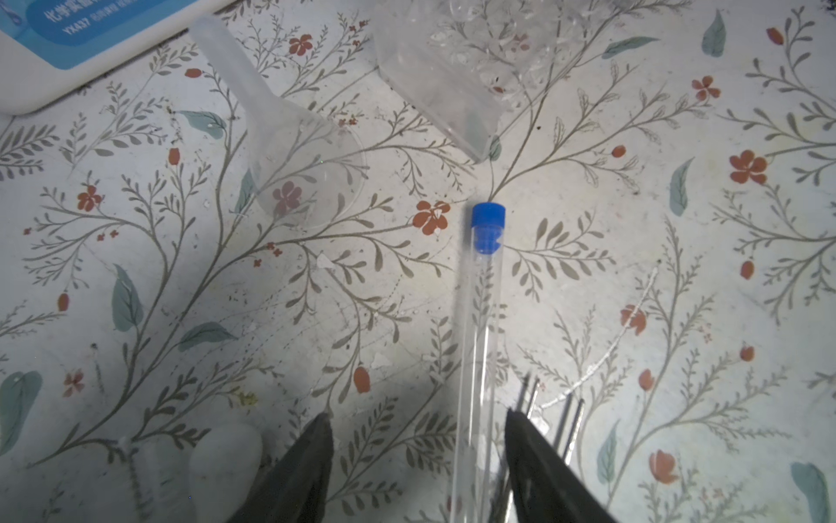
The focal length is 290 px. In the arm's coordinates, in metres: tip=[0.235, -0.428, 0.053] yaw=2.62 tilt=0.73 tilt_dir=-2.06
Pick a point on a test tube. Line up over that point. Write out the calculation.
Test tube: pixel (471, 460)
Spot straight below the gripper: (418, 408)
Offset right in the image ≈ 0.023 m
Offset up in the image ≈ -0.019 m
Image right, in the arm's axes = (cos(yaw), sin(yaw)) = (cos(2.62), sin(2.62)) = (-0.867, 0.498)
Image up, in the arm's axes = (-sin(yaw), cos(yaw)) = (-0.498, -0.867)
Move = offset right × image right + offset up × image up = 0.023 × (-0.867, 0.498) + (-0.019) × (-0.498, -0.867) = (-0.010, 0.028) m
New position = tip + move = (0.235, -0.428) + (-0.010, 0.028) = (0.225, -0.400) m
Distance to move = √((-0.010)² + 0.028²) = 0.030 m
Lined up before the move (within 0.02 m)? 0.030 ≥ 0.02, so no
